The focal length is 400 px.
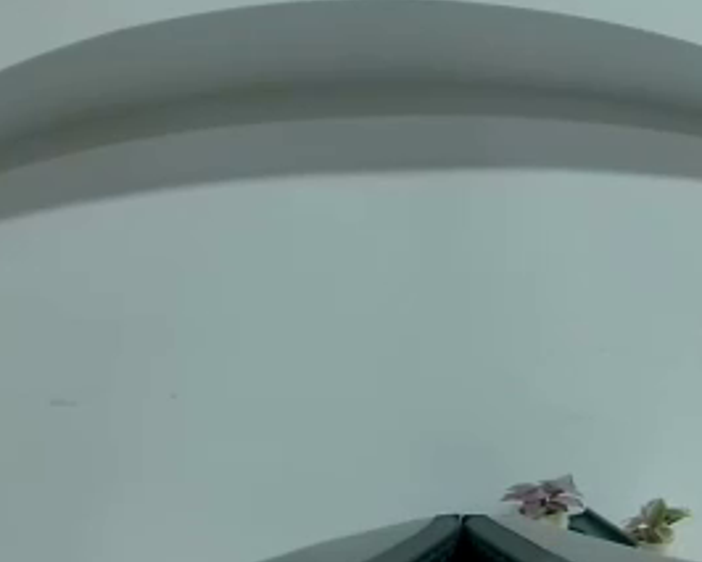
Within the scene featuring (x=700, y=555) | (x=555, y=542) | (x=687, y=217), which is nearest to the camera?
(x=555, y=542)

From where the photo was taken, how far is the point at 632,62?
493 mm

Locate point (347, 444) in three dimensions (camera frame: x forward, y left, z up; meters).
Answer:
(0.478, 0.011, -0.202)

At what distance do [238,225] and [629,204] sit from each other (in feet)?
1.961

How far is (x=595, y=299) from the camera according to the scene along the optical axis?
1.635 ft

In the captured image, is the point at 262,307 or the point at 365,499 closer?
the point at 365,499

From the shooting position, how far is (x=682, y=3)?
0.427 metres

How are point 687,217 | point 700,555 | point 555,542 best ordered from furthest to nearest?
point 687,217, point 700,555, point 555,542

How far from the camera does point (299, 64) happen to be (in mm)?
568

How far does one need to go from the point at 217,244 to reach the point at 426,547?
53.5cm

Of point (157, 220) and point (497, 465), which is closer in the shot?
point (497, 465)

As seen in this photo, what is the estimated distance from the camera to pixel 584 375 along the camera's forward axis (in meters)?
0.471

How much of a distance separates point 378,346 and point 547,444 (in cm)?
26.1

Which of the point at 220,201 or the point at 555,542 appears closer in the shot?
the point at 555,542

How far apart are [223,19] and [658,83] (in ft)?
2.254

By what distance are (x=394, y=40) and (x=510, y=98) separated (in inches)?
8.55

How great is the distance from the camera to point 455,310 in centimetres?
51.2

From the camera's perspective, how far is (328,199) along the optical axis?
0.569 metres

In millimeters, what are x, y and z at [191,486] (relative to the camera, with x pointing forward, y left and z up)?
(482, 216, -257)

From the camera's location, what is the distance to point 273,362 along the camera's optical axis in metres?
0.515

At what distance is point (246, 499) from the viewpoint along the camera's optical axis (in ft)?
1.547

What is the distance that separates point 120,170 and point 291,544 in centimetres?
59.4

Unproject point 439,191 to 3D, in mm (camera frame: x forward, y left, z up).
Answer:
(560, -123, 131)
